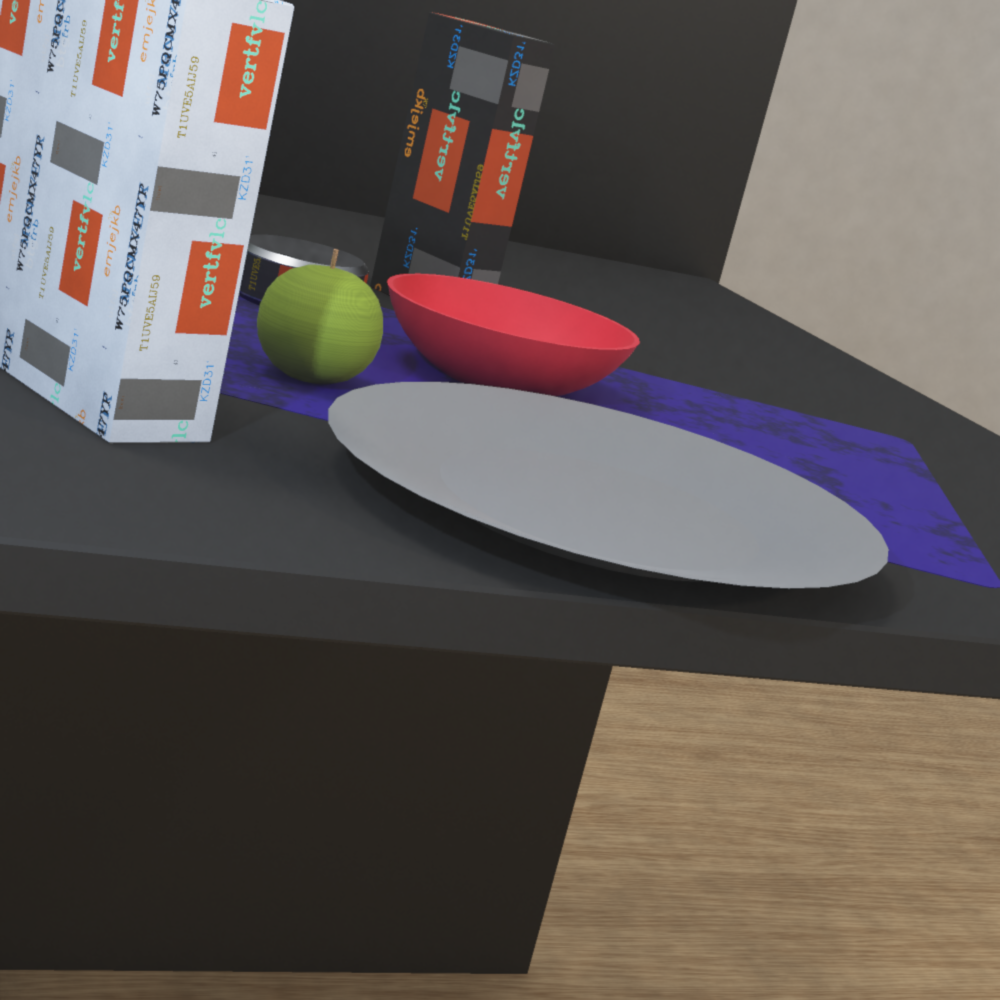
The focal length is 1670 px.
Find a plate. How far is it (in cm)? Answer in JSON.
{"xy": [607, 486], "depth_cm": 82.6}
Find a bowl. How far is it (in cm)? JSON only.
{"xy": [504, 351], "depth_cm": 93.3}
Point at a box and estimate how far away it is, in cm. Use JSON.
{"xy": [462, 152], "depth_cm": 112.3}
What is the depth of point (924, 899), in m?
2.324
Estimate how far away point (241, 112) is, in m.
0.700
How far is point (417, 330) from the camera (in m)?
0.958
